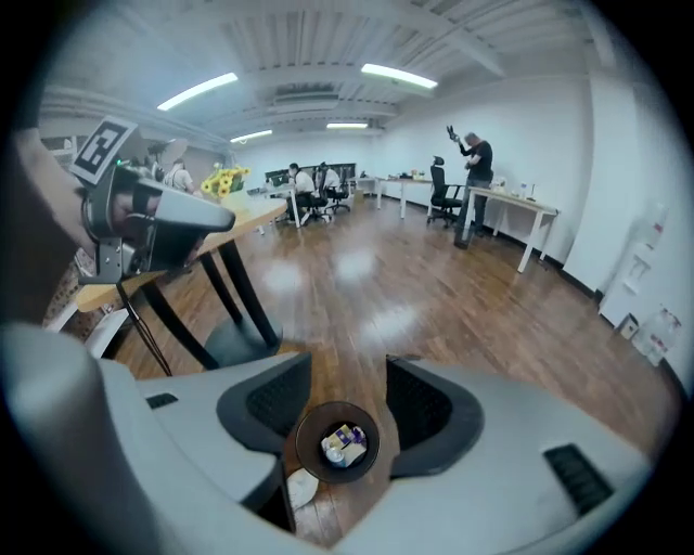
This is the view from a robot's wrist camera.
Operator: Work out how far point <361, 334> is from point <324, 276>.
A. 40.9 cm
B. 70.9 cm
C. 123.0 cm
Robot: B. 70.9 cm
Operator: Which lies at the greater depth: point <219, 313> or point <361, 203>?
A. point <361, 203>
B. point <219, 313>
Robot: A. point <361, 203>
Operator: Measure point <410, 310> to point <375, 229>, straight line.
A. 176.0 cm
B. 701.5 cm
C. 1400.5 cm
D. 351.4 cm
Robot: A. 176.0 cm
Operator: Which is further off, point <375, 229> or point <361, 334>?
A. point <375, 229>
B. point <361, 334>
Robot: A. point <375, 229>
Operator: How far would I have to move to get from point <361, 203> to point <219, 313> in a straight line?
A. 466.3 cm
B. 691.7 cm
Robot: A. 466.3 cm
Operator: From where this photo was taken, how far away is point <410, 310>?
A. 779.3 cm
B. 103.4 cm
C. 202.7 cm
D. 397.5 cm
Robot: B. 103.4 cm
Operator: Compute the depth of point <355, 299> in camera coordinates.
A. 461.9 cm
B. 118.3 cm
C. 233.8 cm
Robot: B. 118.3 cm
